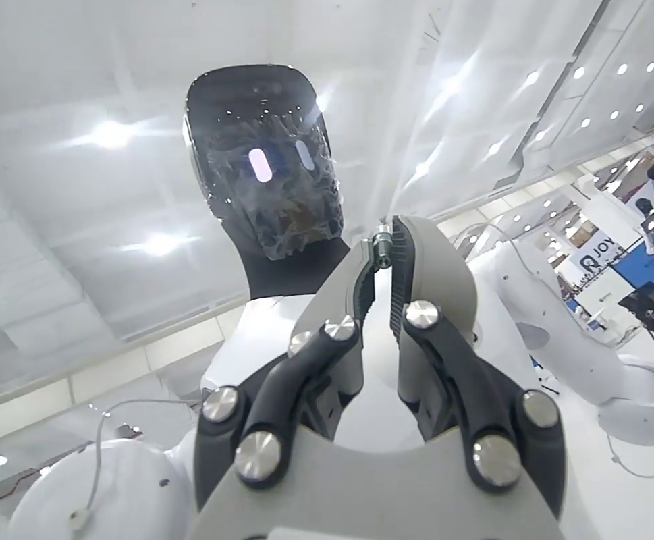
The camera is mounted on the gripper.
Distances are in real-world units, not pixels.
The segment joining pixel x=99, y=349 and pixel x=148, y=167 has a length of 311 cm.
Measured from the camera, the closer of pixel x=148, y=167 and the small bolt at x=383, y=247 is the small bolt at x=383, y=247.
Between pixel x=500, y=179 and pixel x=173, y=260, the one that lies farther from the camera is pixel x=500, y=179.
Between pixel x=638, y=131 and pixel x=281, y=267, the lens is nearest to pixel x=281, y=267.
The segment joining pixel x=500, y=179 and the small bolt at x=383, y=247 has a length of 676 cm.
